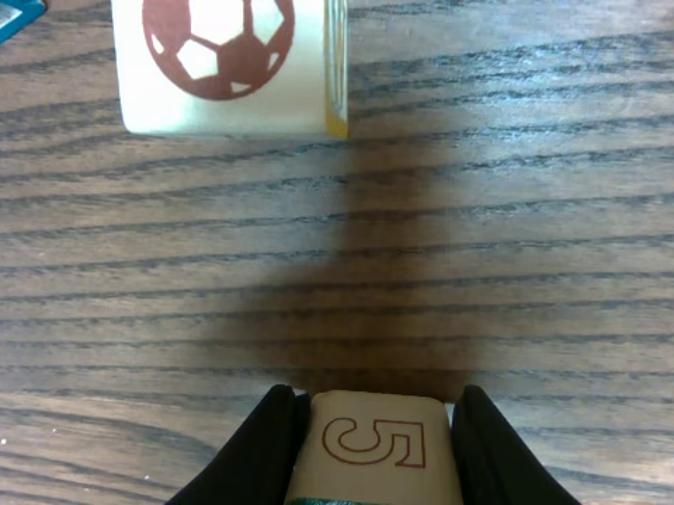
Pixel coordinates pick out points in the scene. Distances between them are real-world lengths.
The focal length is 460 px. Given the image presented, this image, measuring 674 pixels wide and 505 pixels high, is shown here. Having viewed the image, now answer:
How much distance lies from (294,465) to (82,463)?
7.0 centimetres

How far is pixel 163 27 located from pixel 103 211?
0.05m

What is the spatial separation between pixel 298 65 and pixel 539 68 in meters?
0.05

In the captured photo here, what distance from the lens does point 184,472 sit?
0.377ft

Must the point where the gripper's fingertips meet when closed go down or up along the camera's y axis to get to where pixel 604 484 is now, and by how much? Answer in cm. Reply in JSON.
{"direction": "down", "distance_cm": 2.0}

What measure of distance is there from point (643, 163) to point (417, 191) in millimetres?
45

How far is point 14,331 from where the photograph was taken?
113 mm

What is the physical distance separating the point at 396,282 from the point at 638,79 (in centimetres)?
6.2

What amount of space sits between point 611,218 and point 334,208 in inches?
2.24

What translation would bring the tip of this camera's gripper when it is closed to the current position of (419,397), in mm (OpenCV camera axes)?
(13, -3, 3)

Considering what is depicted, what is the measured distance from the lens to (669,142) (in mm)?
85

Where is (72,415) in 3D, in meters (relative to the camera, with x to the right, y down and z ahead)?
(-0.065, 0.041, 0.116)

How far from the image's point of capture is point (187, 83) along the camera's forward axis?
0.216ft

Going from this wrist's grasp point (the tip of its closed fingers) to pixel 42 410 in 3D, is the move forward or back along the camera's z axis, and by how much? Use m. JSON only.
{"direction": "forward", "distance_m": 0.022}

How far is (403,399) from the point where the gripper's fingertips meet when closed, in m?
0.01

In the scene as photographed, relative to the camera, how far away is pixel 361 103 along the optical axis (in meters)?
0.09

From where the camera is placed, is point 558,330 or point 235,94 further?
point 558,330

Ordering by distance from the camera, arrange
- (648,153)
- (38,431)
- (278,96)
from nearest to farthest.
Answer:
(278,96), (648,153), (38,431)

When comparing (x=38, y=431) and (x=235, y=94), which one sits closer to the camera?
(x=235, y=94)

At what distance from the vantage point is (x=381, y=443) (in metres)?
0.08

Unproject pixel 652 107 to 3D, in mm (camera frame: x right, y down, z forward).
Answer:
(61, -28, 84)

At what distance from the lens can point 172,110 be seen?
6.7 centimetres

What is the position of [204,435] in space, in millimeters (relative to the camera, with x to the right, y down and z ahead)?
(-32, 44, 112)

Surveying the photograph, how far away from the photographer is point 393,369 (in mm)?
102

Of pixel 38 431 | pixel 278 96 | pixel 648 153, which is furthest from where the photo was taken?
pixel 38 431

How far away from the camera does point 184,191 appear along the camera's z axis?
10.1 centimetres

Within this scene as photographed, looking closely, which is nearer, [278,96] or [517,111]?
[278,96]
